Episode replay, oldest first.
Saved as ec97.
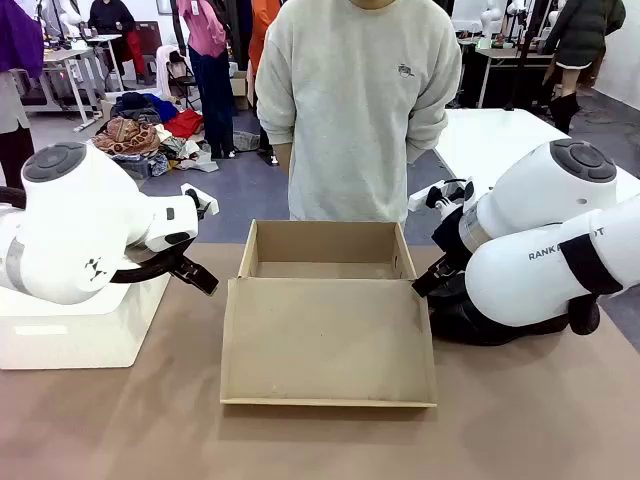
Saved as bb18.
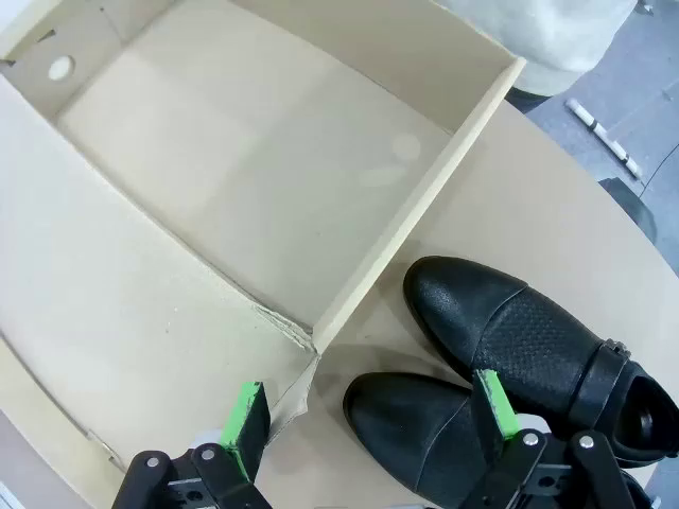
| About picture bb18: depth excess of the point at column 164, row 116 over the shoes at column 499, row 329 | 5.3 centimetres |
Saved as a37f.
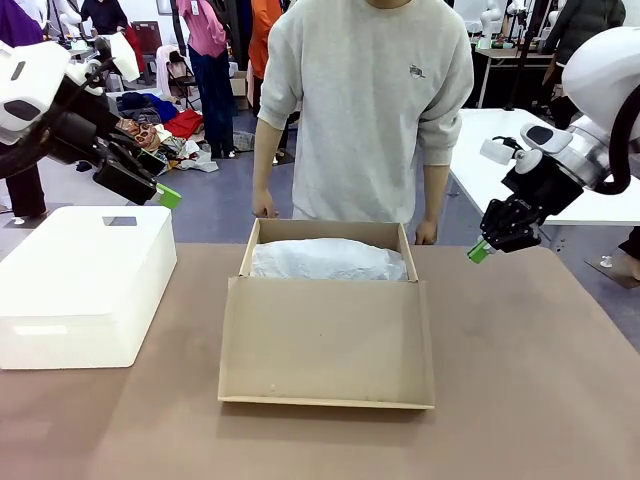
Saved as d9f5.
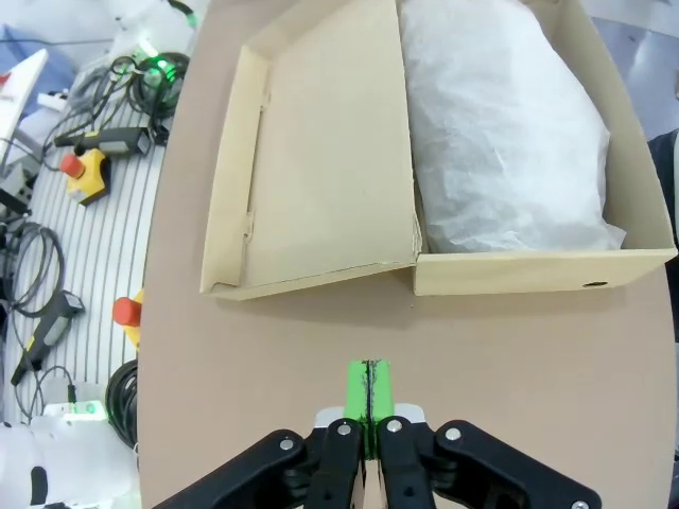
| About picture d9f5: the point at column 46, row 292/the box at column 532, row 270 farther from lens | the point at column 46, row 292 |
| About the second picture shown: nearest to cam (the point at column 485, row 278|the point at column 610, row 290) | the point at column 485, row 278 |
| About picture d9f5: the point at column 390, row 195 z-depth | 26.9 centimetres |
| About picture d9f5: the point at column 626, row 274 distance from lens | 25.4 centimetres |
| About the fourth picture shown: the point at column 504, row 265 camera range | 24.7 centimetres |
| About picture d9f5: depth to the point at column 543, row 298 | 33.2 centimetres |
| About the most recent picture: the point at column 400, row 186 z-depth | 26.4 centimetres |
